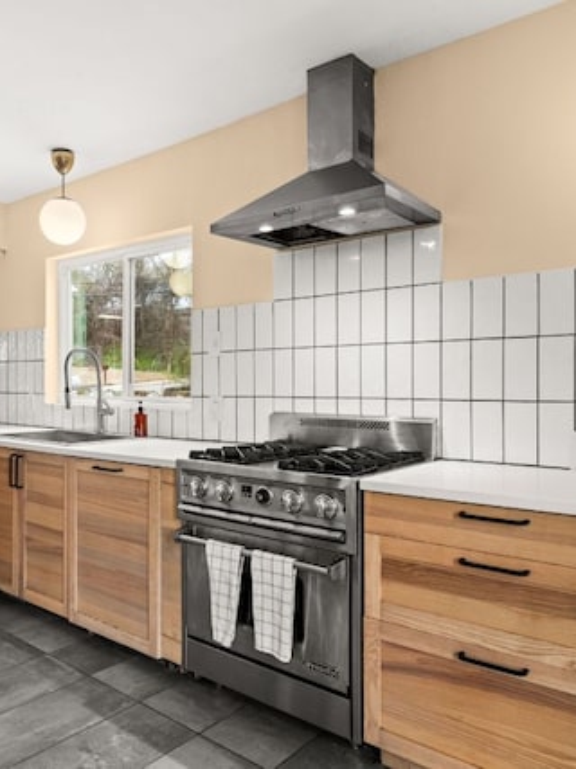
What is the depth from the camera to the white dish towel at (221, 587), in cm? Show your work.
Opposite edges: (221, 541), (230, 647)
Actual size parallel to the image plane ≈ 36.4 cm
Apparent size = sqrt((230 - 221)^2 + (647 - 541)^2) = 106 px
Focal length ≈ 640 px
Distance = focal length * actual size / apparent size = 640 * 36.4 / 106 = 219.8 cm
